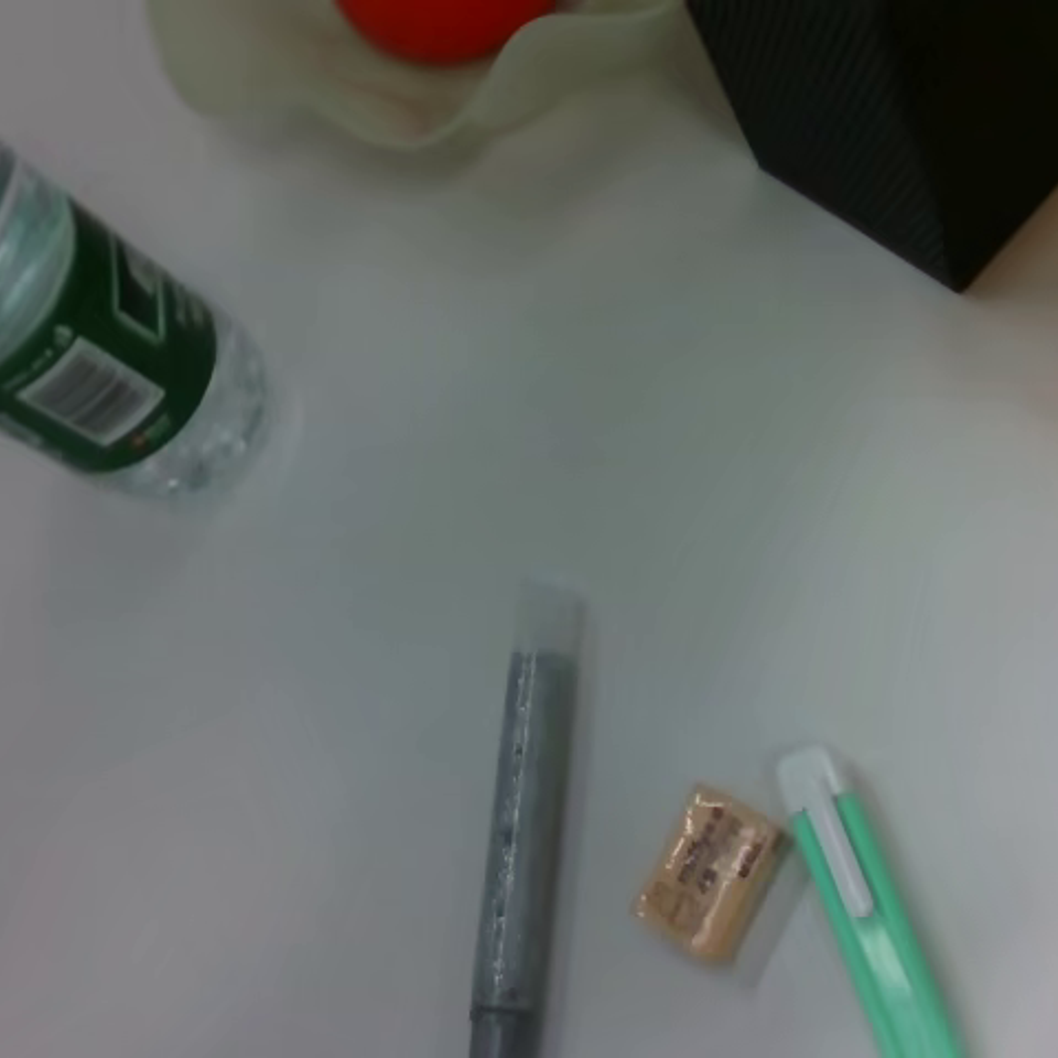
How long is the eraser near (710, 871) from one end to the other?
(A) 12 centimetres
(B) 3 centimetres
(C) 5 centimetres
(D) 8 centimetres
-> B
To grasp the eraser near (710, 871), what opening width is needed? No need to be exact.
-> 2 centimetres
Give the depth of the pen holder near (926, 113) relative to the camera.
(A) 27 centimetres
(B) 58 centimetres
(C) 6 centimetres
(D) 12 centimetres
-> A
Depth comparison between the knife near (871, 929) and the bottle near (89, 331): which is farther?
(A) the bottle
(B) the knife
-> A
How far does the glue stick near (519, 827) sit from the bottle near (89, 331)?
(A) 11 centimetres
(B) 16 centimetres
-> B
